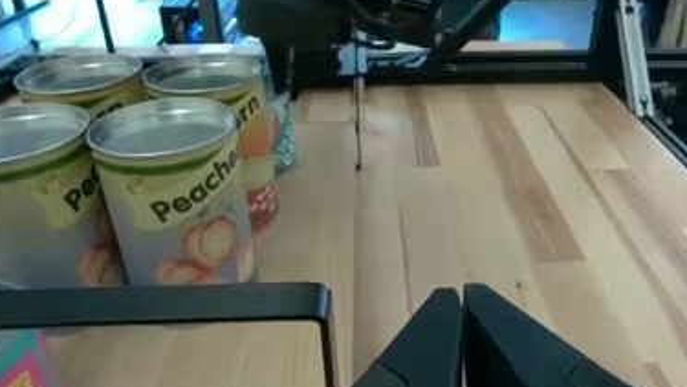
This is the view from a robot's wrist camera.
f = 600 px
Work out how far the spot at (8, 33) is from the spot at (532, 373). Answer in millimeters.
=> Around 4429 mm.
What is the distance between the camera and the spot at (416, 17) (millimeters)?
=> Approximately 375 mm.
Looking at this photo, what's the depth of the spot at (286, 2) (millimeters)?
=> Somewhere near 326 mm.
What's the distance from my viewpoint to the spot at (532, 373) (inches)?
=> Roughly 2.7 in.
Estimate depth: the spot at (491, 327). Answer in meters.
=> The depth is 0.085 m.
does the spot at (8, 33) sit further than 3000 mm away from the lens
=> yep
